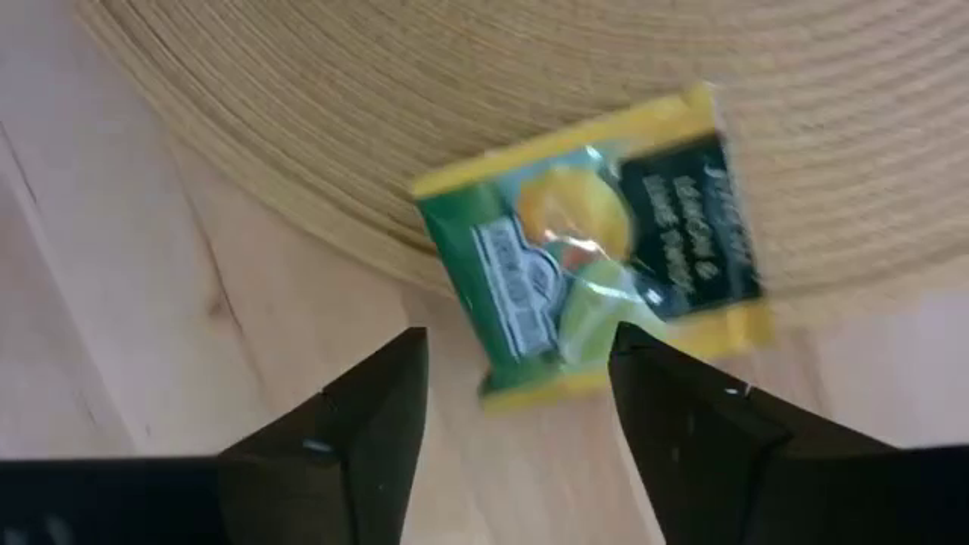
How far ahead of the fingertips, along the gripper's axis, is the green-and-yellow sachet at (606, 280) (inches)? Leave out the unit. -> 0.9
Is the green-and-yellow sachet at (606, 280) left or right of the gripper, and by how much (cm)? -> right: 2.1
